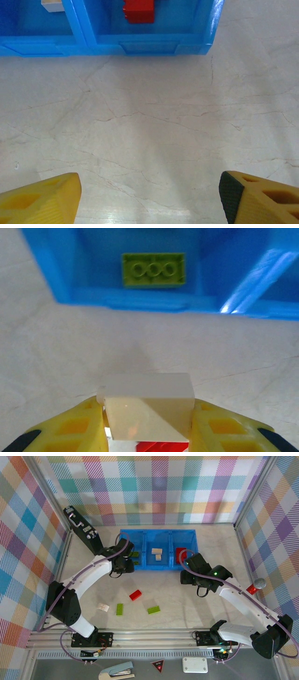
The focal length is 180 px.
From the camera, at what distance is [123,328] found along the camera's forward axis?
0.698 ft

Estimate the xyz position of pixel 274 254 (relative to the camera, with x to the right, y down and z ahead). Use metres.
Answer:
(0.078, -0.053, 0.111)

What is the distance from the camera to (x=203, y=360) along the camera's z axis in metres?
0.227

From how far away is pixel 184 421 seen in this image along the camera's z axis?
82 mm

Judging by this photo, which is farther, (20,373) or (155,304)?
(20,373)

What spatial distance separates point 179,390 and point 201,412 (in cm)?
1.2

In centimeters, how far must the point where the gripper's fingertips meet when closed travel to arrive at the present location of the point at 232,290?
11.1

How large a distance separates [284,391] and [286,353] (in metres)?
0.052

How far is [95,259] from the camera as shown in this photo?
19.8 cm

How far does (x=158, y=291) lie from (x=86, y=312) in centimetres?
8.4

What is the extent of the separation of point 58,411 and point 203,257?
24.3 centimetres

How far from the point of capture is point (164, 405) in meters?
0.079

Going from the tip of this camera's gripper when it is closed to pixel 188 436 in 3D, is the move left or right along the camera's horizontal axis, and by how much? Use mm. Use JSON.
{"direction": "right", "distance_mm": 18}

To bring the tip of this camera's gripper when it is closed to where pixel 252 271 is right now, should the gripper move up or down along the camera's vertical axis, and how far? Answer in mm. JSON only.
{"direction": "up", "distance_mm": 82}

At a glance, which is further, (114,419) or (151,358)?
(151,358)

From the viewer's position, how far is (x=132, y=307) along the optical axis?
0.537 ft

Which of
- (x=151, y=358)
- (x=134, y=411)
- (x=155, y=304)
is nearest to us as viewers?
(x=134, y=411)

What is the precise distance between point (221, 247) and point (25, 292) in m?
0.205

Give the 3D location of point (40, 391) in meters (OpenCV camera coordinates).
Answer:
(-0.122, 0.059, 0.208)

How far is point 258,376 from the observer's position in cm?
23.8

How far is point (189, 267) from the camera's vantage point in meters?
0.211

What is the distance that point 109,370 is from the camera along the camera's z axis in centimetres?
21.5

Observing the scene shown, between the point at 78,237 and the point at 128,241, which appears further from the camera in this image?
the point at 128,241

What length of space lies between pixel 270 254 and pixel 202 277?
95 mm

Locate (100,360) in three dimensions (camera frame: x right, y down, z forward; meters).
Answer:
(-0.054, 0.023, 0.213)

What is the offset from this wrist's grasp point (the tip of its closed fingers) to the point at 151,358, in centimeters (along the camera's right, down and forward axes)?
(0.5, -1.4, 12.7)

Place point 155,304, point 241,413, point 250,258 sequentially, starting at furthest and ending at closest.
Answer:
point 241,413 > point 155,304 > point 250,258
